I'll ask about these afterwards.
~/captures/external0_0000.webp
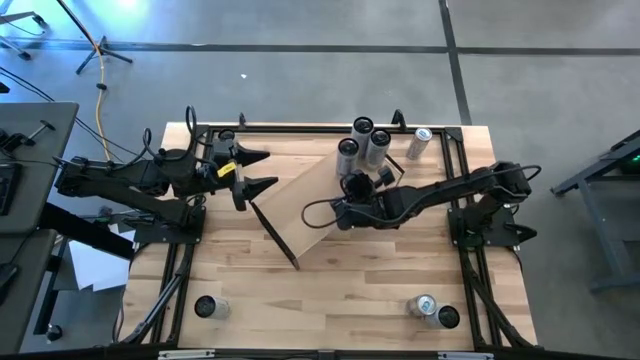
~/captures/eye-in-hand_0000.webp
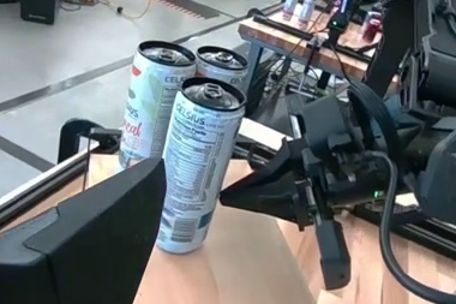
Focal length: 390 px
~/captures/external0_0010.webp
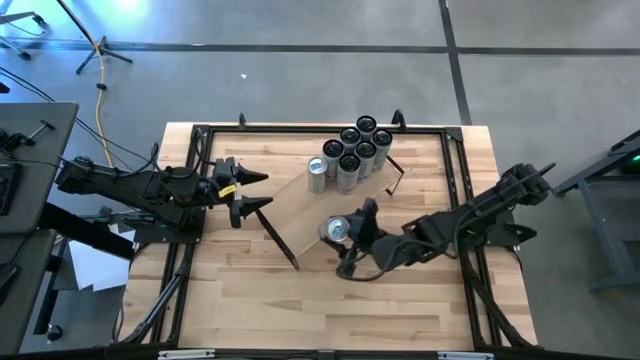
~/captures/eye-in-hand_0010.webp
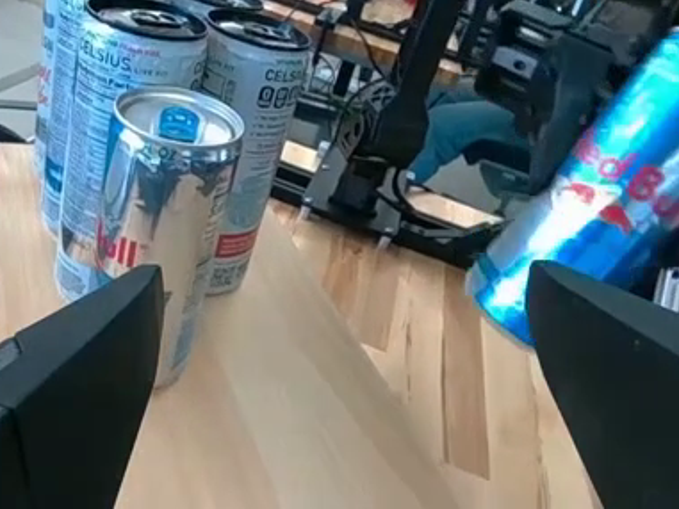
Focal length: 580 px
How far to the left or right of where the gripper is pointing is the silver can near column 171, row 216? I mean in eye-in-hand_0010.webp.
left: 5.7 centimeters
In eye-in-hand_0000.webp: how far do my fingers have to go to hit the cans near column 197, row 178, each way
left: 7.0 centimeters, down: 10.9 centimeters, forward: 18.6 centimeters
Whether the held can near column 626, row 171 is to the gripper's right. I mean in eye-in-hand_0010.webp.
yes
